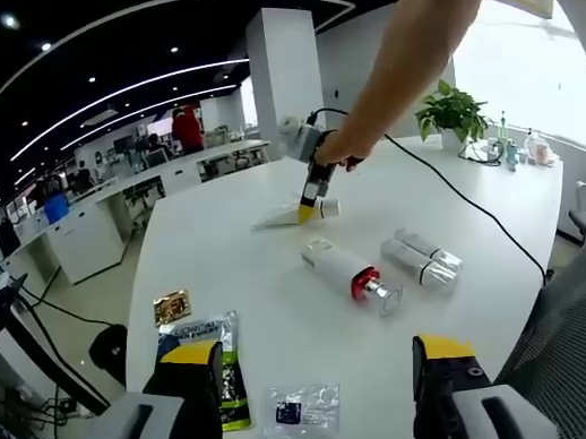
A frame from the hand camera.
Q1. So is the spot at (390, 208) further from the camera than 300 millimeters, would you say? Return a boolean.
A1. true

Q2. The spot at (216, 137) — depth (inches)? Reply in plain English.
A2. Looking through the camera, the spot at (216, 137) is about 162.3 inches away.

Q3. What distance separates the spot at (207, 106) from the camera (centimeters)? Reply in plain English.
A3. The depth of the spot at (207, 106) is 518.5 centimeters.

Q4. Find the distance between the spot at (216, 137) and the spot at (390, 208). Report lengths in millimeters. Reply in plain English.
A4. The distance from the spot at (216, 137) to the spot at (390, 208) is 4260 millimeters.

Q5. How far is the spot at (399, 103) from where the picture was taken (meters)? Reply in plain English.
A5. From the viewpoint of this photo, the spot at (399, 103) is 0.284 meters away.

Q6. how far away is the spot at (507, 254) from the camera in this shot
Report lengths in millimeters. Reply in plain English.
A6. Looking through the camera, the spot at (507, 254) is about 273 millimeters away.

